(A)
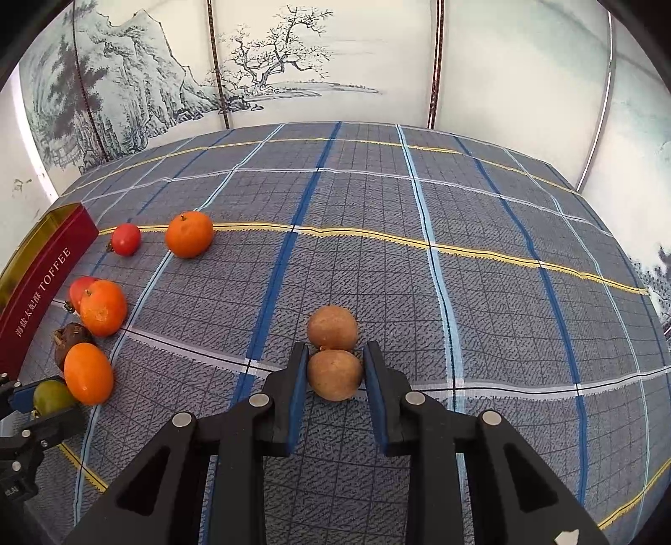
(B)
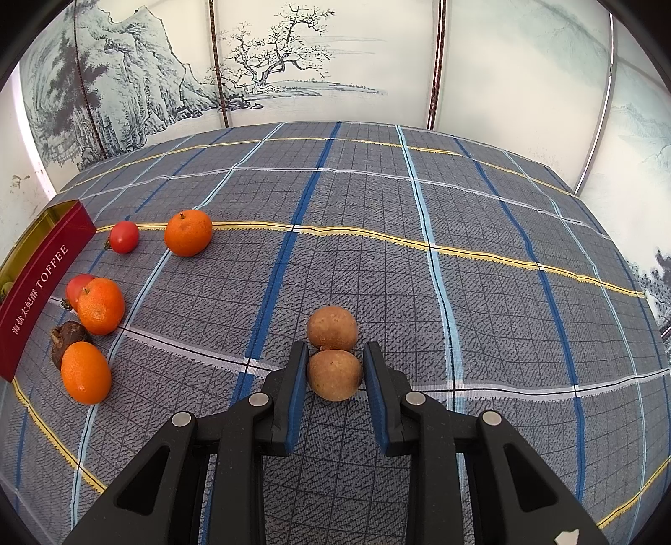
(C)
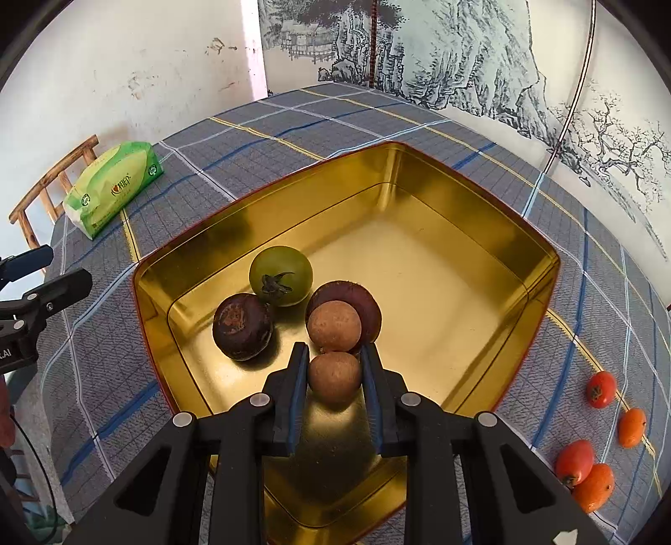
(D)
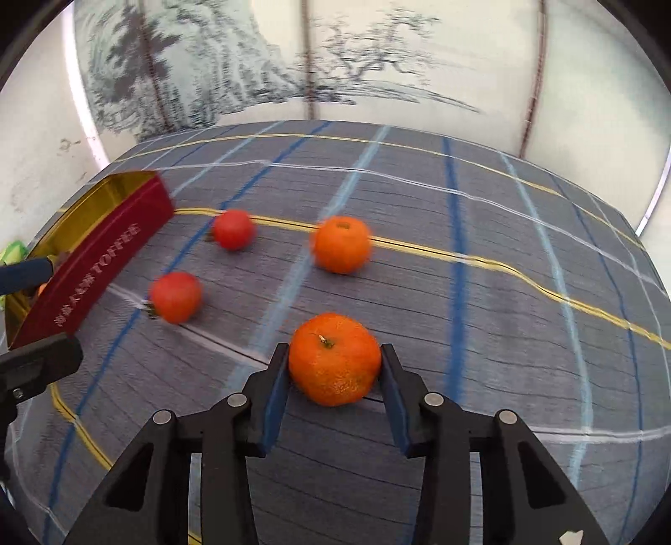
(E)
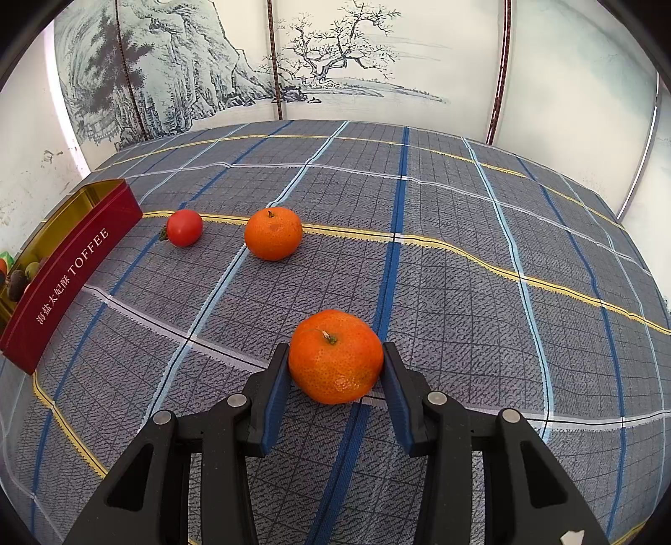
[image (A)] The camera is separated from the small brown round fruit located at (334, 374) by 4.0 in.
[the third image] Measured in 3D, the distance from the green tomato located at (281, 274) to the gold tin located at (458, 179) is 6.2 in.
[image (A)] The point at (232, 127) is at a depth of 20.8 in.
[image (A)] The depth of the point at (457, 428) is 2.6 in.
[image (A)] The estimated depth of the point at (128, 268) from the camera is 7.0 in.
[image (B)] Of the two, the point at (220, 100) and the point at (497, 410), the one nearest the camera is the point at (497, 410).
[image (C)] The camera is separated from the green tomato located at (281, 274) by 5.5 in.
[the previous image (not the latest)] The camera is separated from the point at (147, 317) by 5.8 in.
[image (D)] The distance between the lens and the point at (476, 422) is 2.6 in.
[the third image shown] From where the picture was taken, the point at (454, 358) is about 5.8 in away.
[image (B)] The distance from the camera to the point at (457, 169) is 10.9 in.
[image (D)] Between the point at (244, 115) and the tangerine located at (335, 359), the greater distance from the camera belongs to the point at (244, 115).
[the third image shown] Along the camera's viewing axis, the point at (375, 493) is 4.0 in out.
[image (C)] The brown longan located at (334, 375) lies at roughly 4.0 in from the camera.
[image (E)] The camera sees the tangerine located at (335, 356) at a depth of 3.7 in.
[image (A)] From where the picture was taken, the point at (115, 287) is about 5.3 in away.
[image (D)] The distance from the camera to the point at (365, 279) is 6.5 in.
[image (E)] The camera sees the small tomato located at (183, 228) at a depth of 6.8 in.
